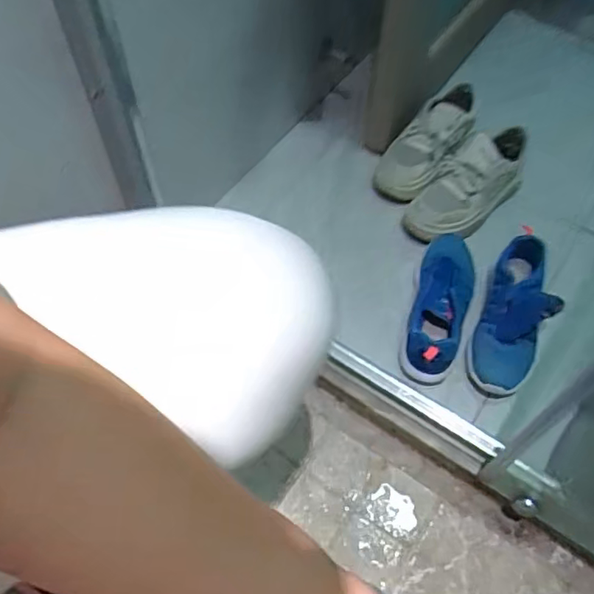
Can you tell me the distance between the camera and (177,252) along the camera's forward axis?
382 mm

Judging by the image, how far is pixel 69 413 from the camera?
24.3 centimetres

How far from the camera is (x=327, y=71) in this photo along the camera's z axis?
120.5 cm

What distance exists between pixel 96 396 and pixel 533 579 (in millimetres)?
735

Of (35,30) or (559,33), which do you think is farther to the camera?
(559,33)

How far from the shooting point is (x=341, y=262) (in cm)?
105.7

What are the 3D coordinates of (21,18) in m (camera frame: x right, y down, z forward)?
(-0.325, -0.329, 0.685)

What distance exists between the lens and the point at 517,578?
769 mm

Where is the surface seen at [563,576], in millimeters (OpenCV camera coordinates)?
(362, 380, 788)

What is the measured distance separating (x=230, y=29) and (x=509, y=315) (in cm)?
59.9

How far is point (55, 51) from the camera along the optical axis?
2.371ft

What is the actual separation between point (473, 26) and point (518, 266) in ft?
1.980

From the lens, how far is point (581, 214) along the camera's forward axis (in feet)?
3.603

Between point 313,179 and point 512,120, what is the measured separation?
1.474 ft

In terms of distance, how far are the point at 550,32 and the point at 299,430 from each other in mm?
1145

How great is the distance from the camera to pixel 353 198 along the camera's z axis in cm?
108.5

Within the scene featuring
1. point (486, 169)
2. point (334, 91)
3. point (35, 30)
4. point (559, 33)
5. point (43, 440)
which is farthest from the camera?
point (559, 33)

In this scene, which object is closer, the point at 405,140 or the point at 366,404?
the point at 366,404

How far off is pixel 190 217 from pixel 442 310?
0.591 metres

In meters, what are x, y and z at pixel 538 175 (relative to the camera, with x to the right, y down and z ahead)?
(0.475, -0.238, 1.141)

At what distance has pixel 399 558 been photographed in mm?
782

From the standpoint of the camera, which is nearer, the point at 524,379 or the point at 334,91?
the point at 524,379

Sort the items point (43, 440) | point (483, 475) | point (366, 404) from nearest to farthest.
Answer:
point (43, 440) → point (483, 475) → point (366, 404)
